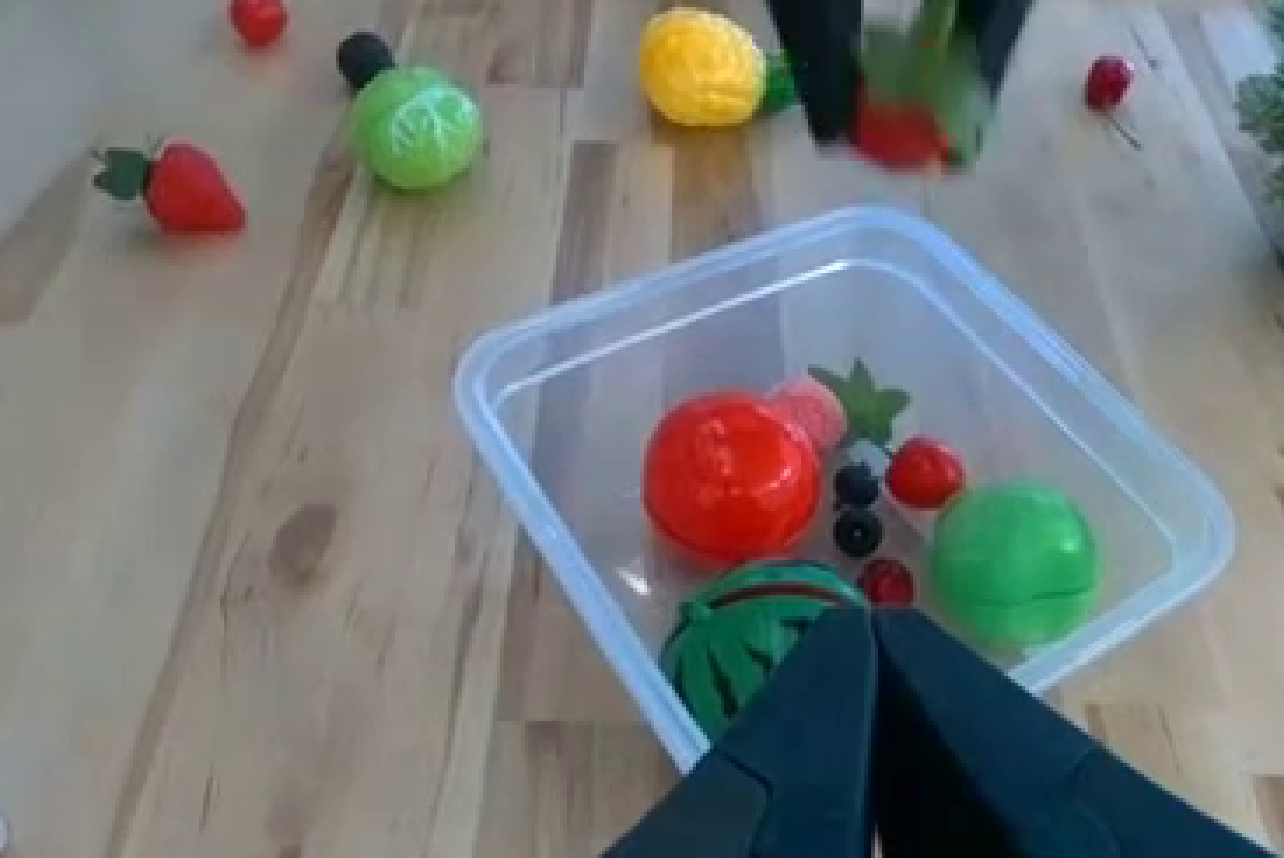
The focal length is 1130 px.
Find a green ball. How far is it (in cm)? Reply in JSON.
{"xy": [414, 117], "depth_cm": 44.1}
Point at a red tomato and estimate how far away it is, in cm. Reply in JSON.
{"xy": [732, 467], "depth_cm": 32.7}
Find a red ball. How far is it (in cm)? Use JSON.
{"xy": [1114, 71], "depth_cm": 56.5}
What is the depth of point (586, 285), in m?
0.444
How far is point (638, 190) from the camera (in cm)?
48.7
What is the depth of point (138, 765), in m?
0.304
